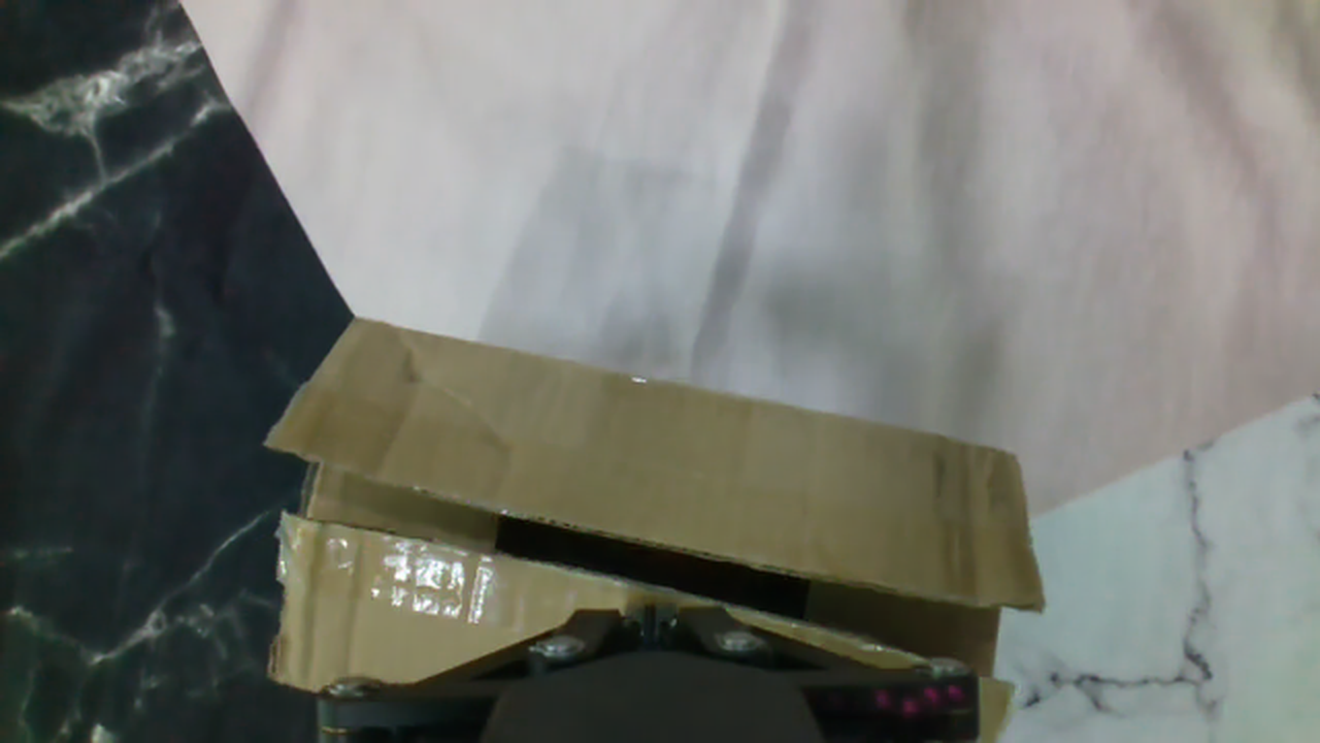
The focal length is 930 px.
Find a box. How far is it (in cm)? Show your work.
Pixel: (539, 488)
Edges: (307, 505), (1022, 491)
Span in the image = √((1022 - 307)² + (505 - 491)²) = 715 px
Actual span ≈ 20.9 cm
Distance = focal length × actual span / span in the image = 930 × 20.9 / 715 = 27.2 cm
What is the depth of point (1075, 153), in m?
0.409
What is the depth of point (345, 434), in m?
0.254
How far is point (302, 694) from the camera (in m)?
0.419
